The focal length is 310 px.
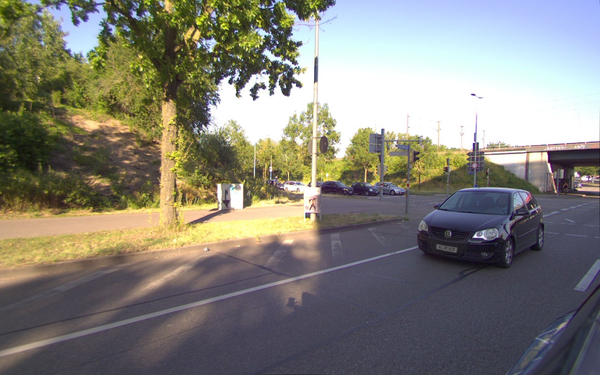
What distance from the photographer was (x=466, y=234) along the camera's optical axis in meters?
5.83

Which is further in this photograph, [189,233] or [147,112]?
[147,112]

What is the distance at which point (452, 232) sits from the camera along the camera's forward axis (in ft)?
19.2

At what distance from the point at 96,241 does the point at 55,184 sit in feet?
18.1

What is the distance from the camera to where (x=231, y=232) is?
8131 millimetres

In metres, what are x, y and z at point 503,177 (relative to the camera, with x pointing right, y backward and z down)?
(30.35, -45.40, -0.84)

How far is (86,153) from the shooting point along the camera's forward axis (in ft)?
49.9

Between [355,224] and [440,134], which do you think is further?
[440,134]

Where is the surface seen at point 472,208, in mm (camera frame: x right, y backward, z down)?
(3669, -6467, 503)

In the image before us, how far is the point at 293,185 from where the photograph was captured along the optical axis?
136 feet

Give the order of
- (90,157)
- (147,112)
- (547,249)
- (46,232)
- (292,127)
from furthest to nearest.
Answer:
(292,127), (147,112), (90,157), (46,232), (547,249)

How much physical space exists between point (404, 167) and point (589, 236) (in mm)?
52055

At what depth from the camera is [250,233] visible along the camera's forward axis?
818 centimetres

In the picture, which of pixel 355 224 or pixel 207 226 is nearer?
pixel 207 226

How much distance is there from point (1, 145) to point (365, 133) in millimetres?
48011

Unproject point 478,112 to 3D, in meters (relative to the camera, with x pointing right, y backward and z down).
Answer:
(18.59, -31.60, -7.05)

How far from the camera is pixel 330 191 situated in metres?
34.0

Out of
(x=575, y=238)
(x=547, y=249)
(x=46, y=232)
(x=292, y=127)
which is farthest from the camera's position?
(x=292, y=127)

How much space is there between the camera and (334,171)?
7571 cm

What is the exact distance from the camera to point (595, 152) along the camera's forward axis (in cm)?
4308

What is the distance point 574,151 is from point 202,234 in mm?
57097

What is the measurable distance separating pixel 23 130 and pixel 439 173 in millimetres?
53528

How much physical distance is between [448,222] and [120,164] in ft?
51.1
